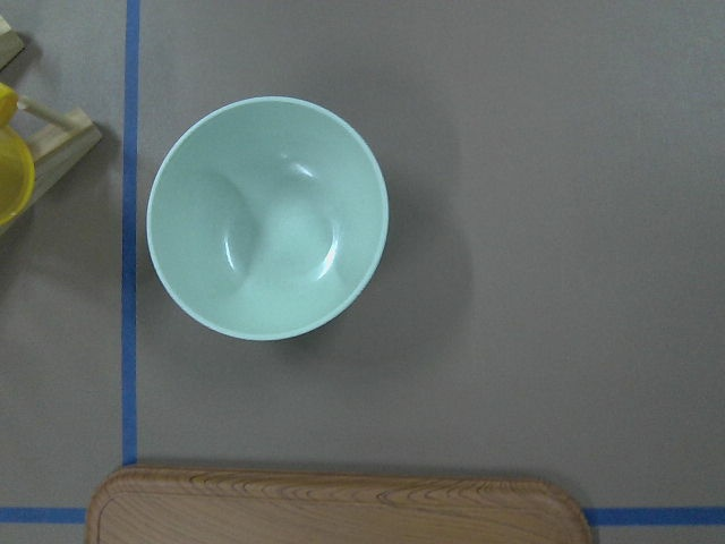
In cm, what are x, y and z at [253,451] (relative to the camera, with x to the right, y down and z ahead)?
(-6.9, 11.0, 32.9)

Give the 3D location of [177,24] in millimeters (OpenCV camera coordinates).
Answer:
(-132, -179, 375)

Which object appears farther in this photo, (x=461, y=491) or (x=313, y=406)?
(x=313, y=406)

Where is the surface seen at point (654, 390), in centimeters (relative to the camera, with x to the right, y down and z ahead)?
(16.6, 6.6, 30.1)

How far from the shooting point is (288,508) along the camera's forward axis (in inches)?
12.11

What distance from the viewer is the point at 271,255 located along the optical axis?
1.098 feet

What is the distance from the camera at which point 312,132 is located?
11.87 inches

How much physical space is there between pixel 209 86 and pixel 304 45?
0.071 m

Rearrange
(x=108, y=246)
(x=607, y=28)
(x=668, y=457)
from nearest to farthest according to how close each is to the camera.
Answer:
1. (x=668, y=457)
2. (x=607, y=28)
3. (x=108, y=246)

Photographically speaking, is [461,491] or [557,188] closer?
[461,491]

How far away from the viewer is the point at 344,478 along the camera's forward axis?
312 millimetres

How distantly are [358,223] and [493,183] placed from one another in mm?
89

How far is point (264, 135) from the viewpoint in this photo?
311 mm

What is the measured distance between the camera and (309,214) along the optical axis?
0.335 metres

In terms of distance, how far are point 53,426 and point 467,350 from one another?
0.907 feet

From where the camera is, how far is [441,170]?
334 mm

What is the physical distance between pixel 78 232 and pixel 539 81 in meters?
0.323

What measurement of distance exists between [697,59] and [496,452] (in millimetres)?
267

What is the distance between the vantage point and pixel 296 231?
33.5 centimetres

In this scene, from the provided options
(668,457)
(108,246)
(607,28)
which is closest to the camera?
(668,457)

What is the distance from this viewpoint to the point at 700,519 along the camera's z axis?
29.0 centimetres

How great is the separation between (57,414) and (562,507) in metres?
0.322

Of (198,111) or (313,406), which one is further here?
(198,111)
